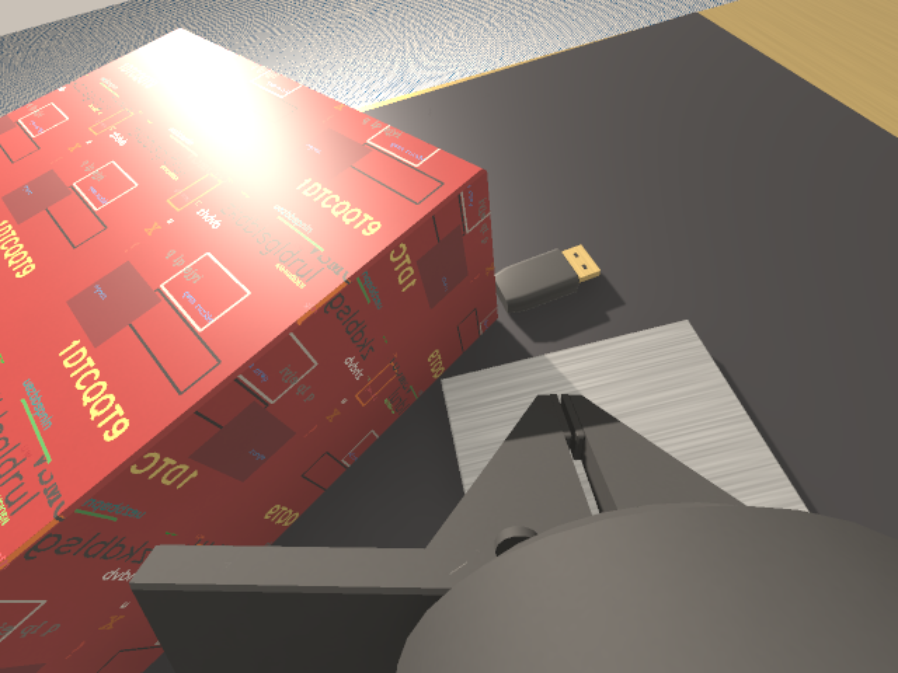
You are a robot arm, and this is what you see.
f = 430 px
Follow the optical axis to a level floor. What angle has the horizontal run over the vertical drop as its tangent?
33 degrees
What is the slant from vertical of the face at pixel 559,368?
90 degrees
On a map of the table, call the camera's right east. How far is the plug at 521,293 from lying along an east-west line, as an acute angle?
19 degrees
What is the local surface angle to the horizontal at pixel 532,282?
0 degrees
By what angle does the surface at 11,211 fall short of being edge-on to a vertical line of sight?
90 degrees
